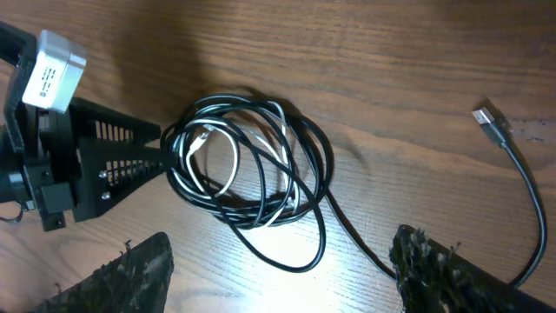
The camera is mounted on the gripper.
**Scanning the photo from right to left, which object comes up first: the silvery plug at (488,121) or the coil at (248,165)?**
the silvery plug

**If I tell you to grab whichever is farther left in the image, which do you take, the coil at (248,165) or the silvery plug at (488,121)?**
the coil

